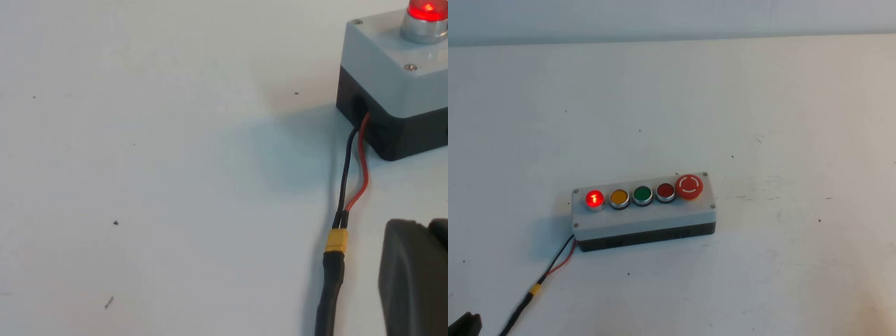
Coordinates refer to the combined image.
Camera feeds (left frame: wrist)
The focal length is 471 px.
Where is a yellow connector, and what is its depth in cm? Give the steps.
Pixel: (336, 239)
Opposite edges: (327, 239), (347, 241)
Apparent span = sqrt((347 - 327)^2 + (241 - 239)^2) = 20 px
True span ≈ 1.1 cm
Depth = focal length * true span / apparent span = 471 * 1.1 / 20 = 25.9 cm
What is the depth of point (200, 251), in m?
0.263
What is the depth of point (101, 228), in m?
0.280
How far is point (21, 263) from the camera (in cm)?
26.4
